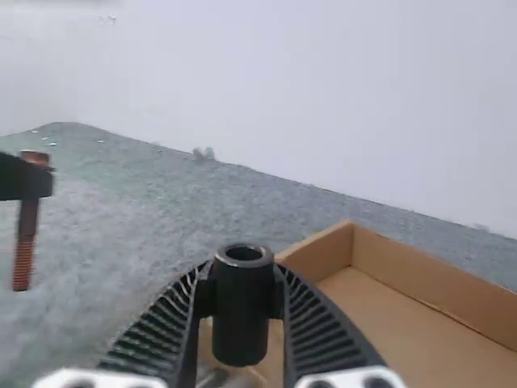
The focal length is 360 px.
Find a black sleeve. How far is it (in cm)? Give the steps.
Position in the image: (241, 307)
Edge pixels: (240, 243), (245, 365)
Span in the image = sqrt((245 - 240)^2 + (365 - 243)^2) = 122 px
Physical span ≈ 4.0 cm
Depth = focal length * physical span / span in the image = 360 * 4.0 / 122 = 11.8 cm
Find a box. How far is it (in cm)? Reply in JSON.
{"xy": [452, 283], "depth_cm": 25.1}
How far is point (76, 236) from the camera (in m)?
0.327
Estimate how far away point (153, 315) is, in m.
0.092
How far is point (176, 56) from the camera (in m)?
0.520
